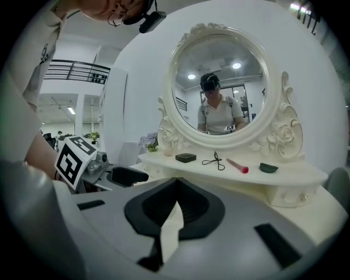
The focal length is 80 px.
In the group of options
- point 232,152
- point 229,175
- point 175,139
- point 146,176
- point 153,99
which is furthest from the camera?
point 153,99

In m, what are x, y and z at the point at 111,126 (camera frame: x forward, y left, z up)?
(0.767, 0.713, 0.137)

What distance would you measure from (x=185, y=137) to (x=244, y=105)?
10.91 inches

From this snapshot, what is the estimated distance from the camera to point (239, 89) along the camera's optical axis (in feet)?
0.829

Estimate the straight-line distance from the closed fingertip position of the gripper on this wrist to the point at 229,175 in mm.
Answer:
163

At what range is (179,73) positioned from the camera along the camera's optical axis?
390 millimetres

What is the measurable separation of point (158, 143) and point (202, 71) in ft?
1.442

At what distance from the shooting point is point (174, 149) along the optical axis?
15.98 inches

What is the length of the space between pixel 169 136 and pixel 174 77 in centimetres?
33.4

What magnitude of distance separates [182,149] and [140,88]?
647mm

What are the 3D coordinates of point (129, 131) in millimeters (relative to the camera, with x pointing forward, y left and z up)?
(791, 488, 73)

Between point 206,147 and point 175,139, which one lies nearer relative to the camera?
point 206,147

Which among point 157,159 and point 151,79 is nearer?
point 157,159

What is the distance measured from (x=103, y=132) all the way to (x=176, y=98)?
0.836 m

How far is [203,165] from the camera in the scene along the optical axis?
0.818 ft

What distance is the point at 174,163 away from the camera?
289 millimetres

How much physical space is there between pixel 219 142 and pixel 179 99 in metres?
0.285

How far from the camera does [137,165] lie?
480 mm

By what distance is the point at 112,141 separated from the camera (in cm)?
78.1

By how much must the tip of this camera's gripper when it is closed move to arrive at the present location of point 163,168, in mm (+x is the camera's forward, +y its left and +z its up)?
(217, 46, -70)

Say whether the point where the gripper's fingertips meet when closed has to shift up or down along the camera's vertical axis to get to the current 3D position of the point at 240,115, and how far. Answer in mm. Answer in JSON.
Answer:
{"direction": "up", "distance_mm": 144}

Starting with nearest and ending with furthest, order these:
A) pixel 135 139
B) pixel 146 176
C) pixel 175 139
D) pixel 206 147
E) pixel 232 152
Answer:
pixel 146 176, pixel 232 152, pixel 206 147, pixel 175 139, pixel 135 139

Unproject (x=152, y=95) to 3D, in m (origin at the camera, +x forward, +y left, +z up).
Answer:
(0.524, 0.166, 0.299)

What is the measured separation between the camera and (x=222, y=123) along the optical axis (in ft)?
1.011

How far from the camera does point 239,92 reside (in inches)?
10.07

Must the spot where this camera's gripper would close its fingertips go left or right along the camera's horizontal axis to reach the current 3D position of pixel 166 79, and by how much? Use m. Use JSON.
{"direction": "left", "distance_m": 0.048}

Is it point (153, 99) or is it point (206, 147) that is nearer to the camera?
point (206, 147)
